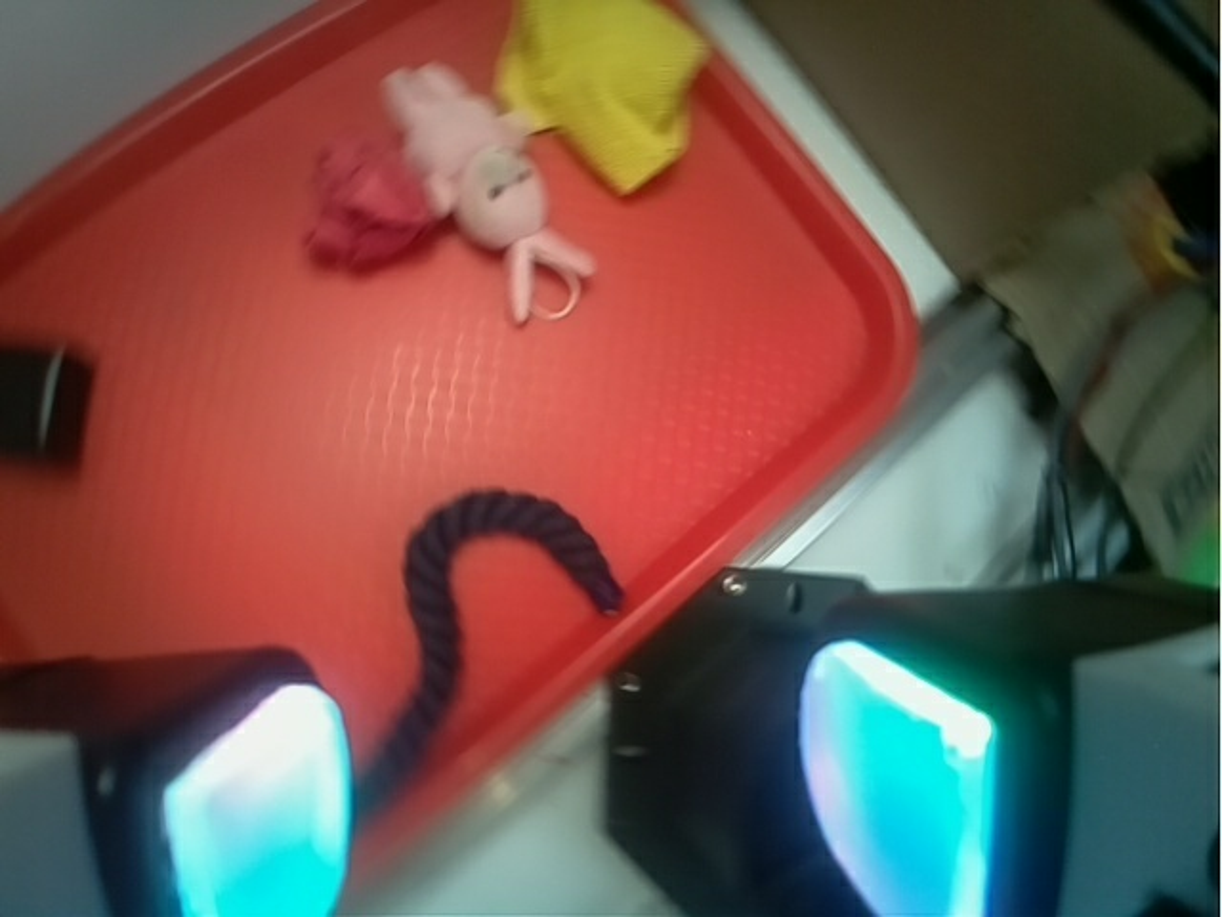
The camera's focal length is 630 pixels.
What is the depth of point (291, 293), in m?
0.254
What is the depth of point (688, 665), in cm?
24.2
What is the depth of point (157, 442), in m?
0.241
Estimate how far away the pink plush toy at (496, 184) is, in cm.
24.6
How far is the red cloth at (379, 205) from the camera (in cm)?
23.5
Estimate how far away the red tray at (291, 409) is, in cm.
25.6
